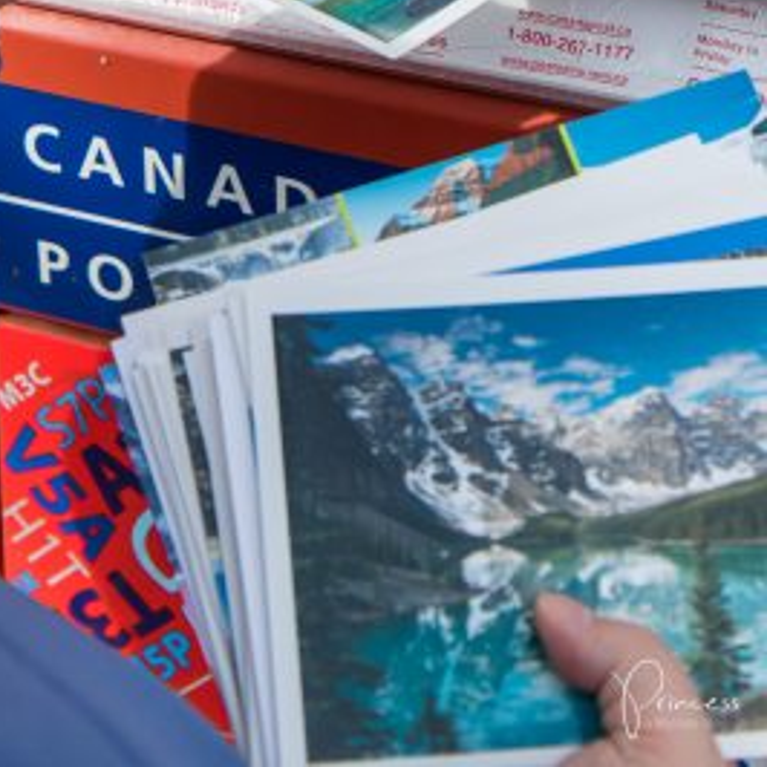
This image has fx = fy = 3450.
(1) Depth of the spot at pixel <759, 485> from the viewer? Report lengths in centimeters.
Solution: Around 77 cm
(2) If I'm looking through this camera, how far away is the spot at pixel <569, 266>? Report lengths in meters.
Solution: Around 0.78 m
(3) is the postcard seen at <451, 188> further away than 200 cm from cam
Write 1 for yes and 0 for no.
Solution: 0
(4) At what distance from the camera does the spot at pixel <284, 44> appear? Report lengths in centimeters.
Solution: Around 86 cm
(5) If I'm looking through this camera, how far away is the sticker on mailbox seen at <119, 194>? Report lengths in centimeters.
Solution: Around 89 cm
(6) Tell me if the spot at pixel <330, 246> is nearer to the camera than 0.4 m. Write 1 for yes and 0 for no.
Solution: 0
